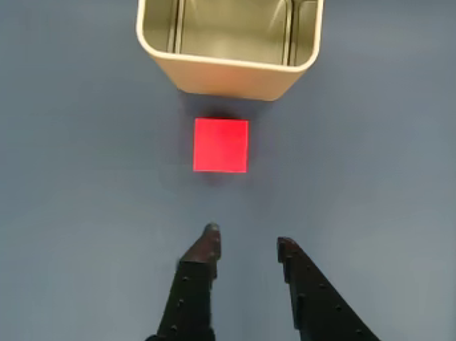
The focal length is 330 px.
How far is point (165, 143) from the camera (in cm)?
21.3
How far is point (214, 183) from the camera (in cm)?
21.7
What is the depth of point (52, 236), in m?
0.208
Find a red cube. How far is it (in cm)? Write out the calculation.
Position in the image: (221, 145)
Opposite edges: (193, 145), (247, 145)
Size in the image = 247 - 193 = 54 px
Physical size: about 3.3 cm
Distance from the camera = focal length * physical size / size in the image = 330 * 3.3 / 54 = 20.2 cm
